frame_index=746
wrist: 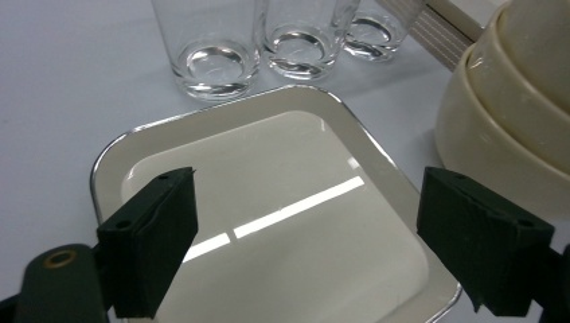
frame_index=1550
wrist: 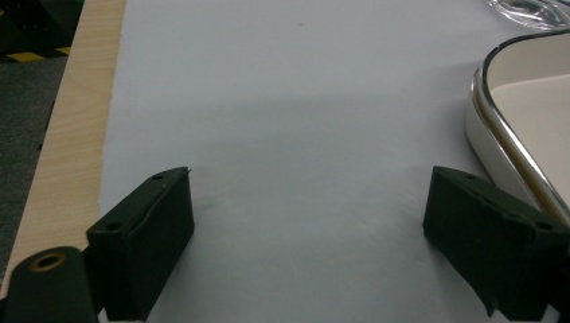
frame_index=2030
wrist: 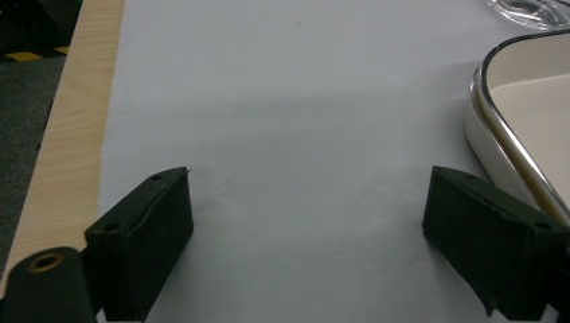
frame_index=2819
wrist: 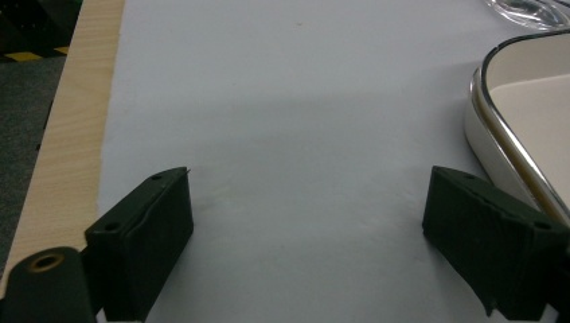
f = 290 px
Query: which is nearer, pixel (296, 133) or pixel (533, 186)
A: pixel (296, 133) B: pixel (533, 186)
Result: B
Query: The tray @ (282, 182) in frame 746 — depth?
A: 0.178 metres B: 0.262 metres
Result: A
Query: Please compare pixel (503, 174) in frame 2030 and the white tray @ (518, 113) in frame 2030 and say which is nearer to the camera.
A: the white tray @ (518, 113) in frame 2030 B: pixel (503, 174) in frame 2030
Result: B
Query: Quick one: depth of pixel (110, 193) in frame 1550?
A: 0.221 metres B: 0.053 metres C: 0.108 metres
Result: C
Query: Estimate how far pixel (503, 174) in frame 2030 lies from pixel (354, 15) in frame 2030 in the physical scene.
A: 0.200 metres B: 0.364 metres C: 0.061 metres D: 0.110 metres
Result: D
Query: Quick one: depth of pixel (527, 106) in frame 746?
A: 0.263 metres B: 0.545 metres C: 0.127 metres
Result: C
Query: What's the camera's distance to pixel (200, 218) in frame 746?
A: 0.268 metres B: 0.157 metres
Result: B
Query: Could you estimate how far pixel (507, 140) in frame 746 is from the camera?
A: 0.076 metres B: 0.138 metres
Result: B
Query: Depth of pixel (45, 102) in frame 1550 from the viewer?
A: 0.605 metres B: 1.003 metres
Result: B
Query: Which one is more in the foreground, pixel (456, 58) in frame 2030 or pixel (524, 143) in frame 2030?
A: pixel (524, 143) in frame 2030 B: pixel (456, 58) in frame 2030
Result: A
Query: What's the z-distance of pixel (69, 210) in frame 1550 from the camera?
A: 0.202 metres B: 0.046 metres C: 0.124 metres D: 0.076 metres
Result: C
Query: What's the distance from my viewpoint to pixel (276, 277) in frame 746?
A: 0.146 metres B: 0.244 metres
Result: A
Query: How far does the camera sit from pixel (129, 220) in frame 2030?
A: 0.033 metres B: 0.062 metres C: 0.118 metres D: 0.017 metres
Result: B
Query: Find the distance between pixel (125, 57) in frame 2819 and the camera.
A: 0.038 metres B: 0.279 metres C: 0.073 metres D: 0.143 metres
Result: D
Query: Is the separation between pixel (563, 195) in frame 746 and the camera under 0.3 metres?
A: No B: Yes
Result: B
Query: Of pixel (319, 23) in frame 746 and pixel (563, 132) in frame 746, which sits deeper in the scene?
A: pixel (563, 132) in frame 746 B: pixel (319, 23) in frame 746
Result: B
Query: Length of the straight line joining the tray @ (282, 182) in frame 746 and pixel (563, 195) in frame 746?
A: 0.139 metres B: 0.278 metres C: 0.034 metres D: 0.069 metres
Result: A
